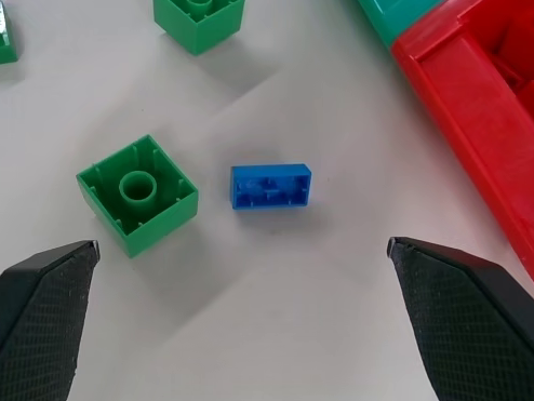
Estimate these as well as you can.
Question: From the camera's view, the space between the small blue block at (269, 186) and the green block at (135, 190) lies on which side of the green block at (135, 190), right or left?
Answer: Right

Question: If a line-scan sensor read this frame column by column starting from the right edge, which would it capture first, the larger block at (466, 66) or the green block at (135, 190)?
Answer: The larger block

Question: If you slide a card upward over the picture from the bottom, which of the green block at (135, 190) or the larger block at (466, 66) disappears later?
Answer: The larger block

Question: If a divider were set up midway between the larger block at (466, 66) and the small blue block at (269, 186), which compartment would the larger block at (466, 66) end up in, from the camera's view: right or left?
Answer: Right

